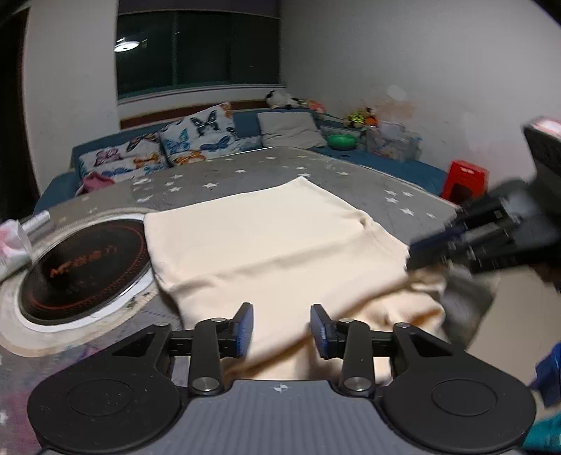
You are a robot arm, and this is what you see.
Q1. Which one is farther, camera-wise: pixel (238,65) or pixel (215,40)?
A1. pixel (238,65)

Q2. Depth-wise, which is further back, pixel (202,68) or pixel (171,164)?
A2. pixel (202,68)

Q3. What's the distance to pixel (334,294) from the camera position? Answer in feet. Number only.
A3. 0.7

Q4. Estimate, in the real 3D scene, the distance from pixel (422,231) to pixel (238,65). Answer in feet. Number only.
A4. 9.8

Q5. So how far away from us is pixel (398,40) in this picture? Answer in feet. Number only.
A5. 4.9

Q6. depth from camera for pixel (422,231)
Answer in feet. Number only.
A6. 1.1

